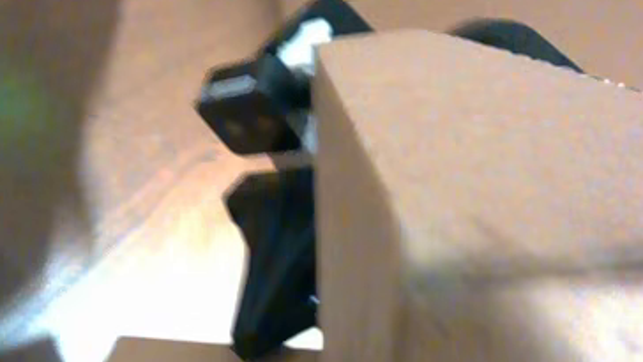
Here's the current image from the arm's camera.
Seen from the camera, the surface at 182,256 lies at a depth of 39cm.
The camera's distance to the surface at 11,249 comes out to 22cm.
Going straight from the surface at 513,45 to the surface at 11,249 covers 26cm.
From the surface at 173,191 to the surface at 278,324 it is 17cm.
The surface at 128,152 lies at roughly 33cm from the camera.
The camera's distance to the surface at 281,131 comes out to 27cm.
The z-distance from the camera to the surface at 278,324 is 24cm.
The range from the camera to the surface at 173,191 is 38cm.
